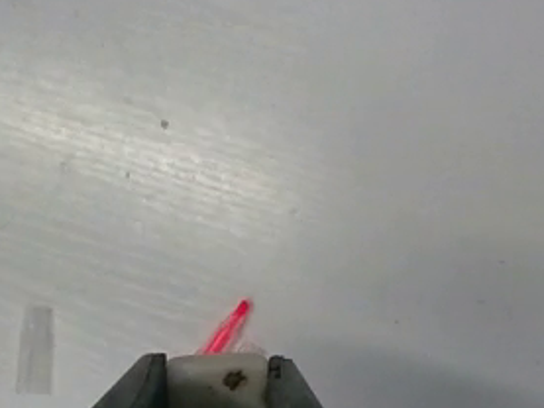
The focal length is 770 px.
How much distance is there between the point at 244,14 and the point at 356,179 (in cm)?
7.2

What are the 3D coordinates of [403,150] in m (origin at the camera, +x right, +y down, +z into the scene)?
(0.046, -0.019, 0.278)

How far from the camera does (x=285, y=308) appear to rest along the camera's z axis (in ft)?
0.910

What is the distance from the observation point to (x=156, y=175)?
11.15 inches

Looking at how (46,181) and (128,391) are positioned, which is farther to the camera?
(46,181)

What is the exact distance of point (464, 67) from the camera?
278mm

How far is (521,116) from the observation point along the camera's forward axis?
10.86 inches

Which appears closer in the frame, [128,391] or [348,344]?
[128,391]

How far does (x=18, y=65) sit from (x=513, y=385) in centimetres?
21.4

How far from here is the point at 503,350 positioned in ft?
0.891

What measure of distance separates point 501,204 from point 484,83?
0.141 ft

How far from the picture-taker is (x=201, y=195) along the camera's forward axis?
0.924 ft

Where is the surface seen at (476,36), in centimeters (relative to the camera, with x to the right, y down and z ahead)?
(7.1, -5.8, 27.8)

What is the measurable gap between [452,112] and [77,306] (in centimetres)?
15.3

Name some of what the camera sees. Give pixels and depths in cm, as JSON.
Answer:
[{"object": "pink-red pen", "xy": [226, 328], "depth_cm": 27.7}]

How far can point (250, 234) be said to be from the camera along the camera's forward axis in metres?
0.280

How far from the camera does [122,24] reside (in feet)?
0.941
